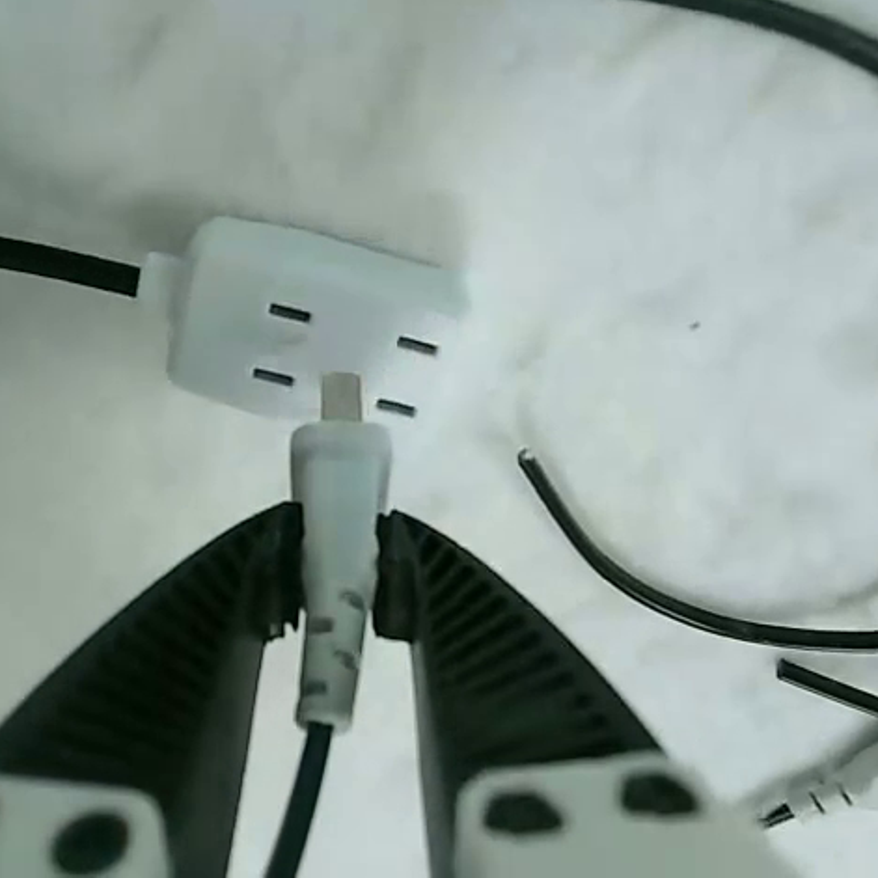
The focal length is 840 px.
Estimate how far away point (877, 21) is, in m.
0.14
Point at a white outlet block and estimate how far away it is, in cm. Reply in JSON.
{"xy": [278, 308], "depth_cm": 16.2}
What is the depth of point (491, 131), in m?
0.15
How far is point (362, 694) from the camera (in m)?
0.22
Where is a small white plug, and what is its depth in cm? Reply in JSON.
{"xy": [340, 453], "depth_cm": 13.3}
